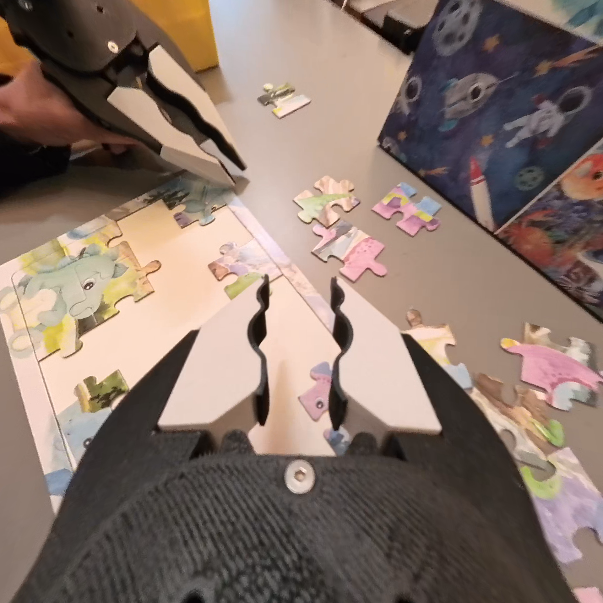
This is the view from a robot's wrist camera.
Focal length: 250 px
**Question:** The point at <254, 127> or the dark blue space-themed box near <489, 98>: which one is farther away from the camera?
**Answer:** The farther one is the point at <254, 127>.

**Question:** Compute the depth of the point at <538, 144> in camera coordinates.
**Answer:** Close to 178 mm.

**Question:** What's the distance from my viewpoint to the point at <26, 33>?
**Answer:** Roughly 153 mm from the viewpoint.

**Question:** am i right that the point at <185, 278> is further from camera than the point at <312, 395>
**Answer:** Yes.

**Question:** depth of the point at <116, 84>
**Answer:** 183 mm.

